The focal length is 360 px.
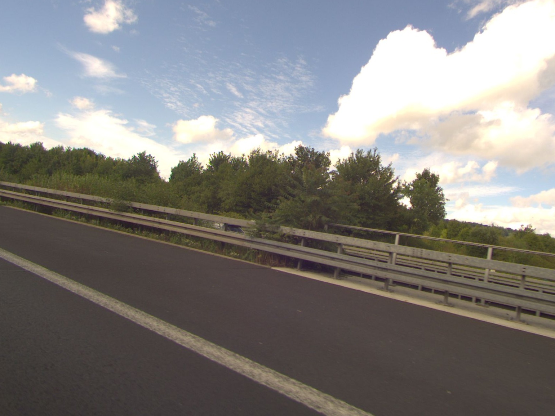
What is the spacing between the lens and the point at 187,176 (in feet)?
157

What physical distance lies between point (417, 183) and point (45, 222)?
111ft

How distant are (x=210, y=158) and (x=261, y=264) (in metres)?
52.0

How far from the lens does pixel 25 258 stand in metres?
7.14

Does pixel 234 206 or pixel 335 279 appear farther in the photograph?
pixel 234 206

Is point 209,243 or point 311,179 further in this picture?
point 209,243

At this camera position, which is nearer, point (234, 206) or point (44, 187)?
point (44, 187)

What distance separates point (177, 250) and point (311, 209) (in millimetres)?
4137

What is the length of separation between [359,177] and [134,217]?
70.6 ft

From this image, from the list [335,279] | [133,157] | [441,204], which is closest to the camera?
[335,279]

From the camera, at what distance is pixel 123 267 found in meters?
7.30

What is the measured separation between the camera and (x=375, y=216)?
98.1ft

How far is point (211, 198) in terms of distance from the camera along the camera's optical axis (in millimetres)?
41122

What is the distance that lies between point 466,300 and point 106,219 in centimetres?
1407

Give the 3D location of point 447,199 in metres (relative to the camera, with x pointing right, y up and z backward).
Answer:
(18.65, 0.88, -37.73)

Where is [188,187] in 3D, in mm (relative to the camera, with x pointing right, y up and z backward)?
(-10725, 2417, -44430)

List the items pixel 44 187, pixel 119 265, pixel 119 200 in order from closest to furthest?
pixel 119 265 → pixel 119 200 → pixel 44 187

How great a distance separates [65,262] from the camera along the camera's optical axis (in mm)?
7077

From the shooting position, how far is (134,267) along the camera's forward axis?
7395mm

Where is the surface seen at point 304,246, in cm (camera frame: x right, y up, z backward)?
(74, -101, -955)

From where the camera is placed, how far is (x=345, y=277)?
9.21 meters

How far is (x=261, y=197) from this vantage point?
123ft

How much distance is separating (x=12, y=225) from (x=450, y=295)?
12.6 m
